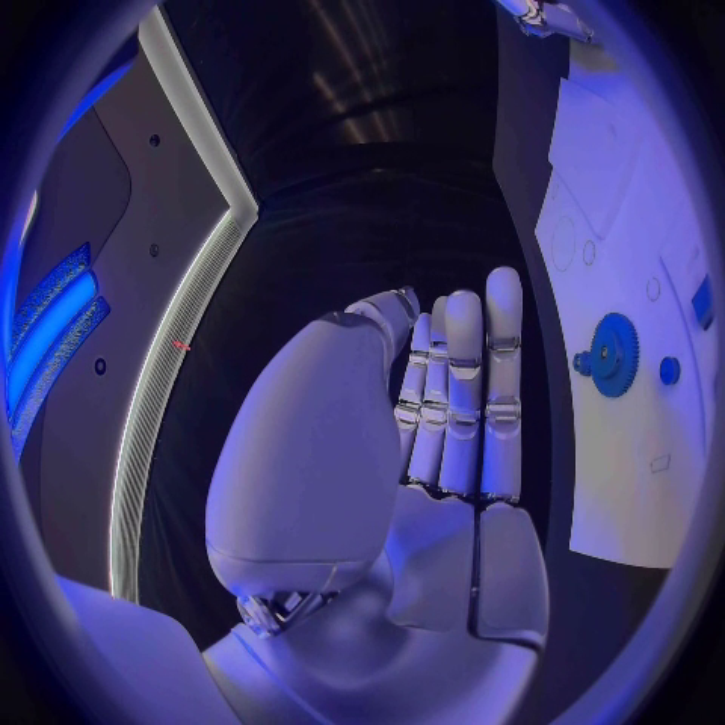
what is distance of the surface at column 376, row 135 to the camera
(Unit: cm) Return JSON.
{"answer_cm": 89.3}

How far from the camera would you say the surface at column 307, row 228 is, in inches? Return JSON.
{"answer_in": 41.7}

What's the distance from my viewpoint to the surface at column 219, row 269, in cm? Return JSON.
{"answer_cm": 117.3}

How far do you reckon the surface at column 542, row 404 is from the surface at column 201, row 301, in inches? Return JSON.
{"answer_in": 70.6}

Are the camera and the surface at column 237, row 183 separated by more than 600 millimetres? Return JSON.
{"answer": true}

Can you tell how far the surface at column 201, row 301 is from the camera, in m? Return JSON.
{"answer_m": 1.096}

